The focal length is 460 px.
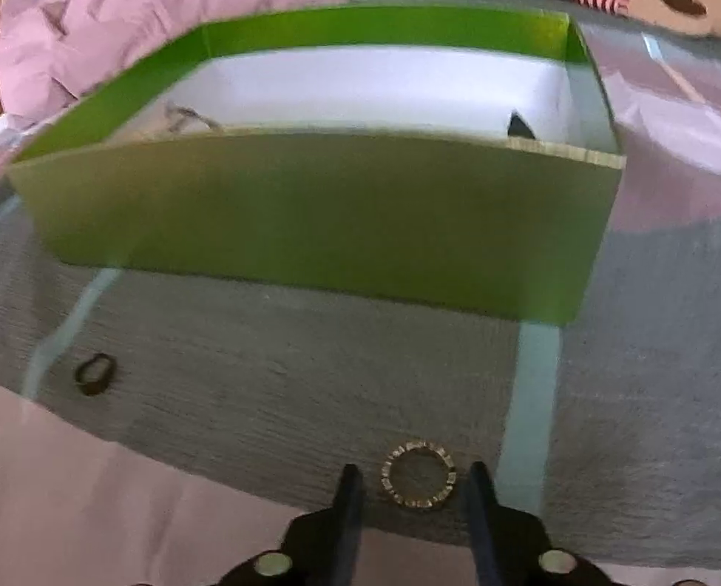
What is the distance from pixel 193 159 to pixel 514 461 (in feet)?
0.467

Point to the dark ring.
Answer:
(95, 374)

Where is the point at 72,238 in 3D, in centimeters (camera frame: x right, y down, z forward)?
(-15.1, -3.4, 20.3)

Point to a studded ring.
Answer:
(420, 484)

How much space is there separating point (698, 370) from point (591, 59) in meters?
0.140

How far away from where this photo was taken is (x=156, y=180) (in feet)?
0.515

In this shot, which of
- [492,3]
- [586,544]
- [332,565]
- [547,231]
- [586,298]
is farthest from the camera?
[492,3]

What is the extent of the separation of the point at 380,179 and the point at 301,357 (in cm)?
6.7

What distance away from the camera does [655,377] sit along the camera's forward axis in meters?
0.133

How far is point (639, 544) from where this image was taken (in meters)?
0.097

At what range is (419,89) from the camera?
0.948 ft

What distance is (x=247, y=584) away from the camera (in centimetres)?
6.7

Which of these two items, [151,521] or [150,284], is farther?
[150,284]

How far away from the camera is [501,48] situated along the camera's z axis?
26.0cm

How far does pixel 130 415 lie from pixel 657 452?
0.183 m

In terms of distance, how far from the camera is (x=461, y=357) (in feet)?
0.495

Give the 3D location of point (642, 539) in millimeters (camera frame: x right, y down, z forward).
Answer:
(80, 69, 97)

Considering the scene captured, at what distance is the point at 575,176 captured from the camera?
4.35 inches
